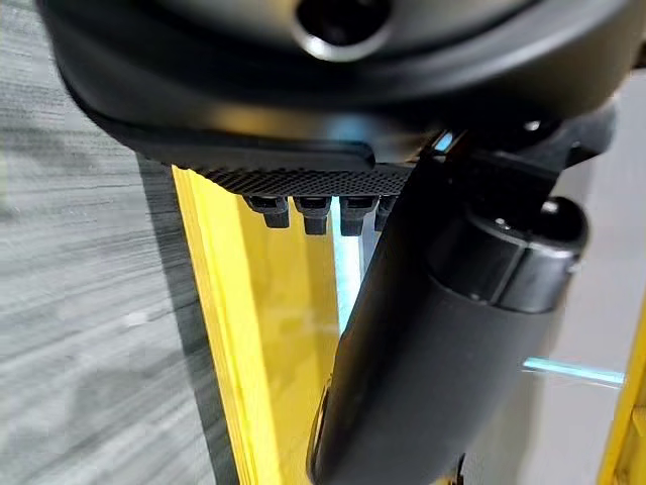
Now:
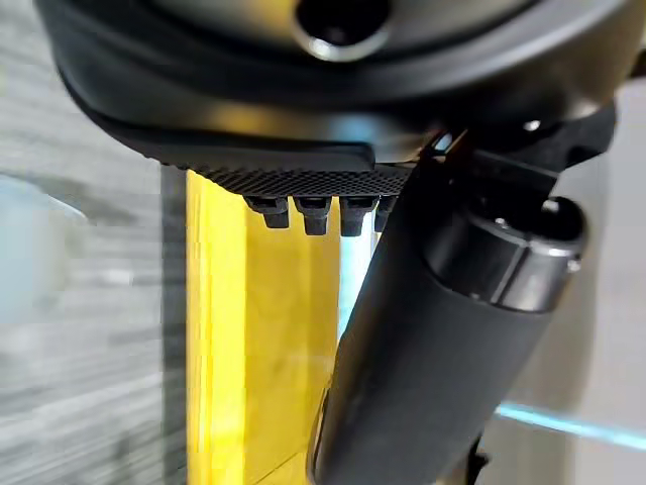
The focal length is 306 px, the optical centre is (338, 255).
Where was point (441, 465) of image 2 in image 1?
on the gripper
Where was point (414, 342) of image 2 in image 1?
on the gripper
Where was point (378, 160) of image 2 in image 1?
on the gripper
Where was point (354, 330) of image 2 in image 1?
on the gripper
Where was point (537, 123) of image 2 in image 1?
on the gripper
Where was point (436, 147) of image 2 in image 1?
on the gripper
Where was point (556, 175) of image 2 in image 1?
on the gripper
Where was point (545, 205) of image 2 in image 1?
on the gripper
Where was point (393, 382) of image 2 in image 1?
on the gripper
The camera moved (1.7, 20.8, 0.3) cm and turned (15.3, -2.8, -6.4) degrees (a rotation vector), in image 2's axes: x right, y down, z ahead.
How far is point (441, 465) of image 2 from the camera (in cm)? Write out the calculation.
Match in image 1: it moves with the camera, so can't triangulate
Depth by eye ≈ 7.8 cm
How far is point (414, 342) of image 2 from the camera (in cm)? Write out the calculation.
Match in image 1: it moves with the camera, so can't triangulate
Depth by eye ≈ 6.1 cm
